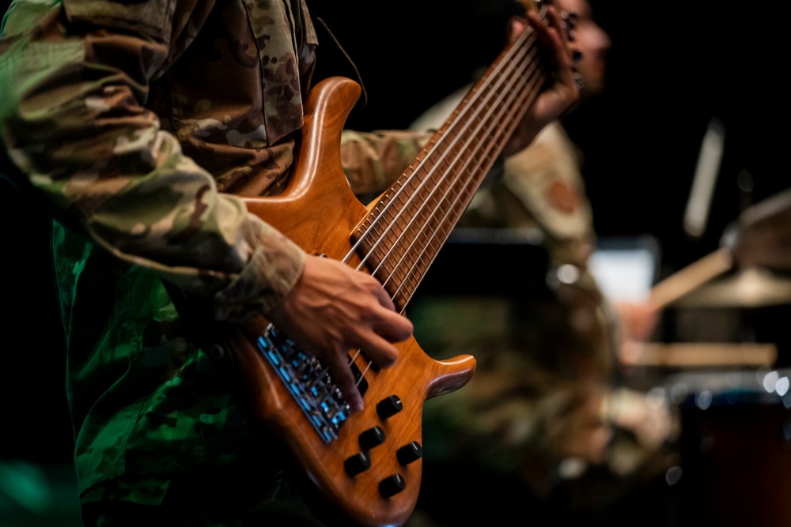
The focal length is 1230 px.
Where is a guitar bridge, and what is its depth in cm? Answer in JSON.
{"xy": [308, 383], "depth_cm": 92.1}
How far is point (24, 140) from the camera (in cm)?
85.9
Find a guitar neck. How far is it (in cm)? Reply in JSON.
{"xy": [449, 173], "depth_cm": 115.1}
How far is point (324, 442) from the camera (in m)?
0.922
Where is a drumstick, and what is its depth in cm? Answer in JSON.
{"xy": [690, 277], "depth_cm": 272.3}
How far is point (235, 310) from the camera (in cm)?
88.2
